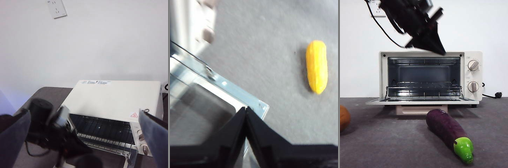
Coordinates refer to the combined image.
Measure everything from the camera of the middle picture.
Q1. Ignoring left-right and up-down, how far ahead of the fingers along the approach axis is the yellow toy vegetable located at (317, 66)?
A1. approximately 10.2 inches

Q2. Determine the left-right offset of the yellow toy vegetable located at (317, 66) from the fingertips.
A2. 6.2 inches right

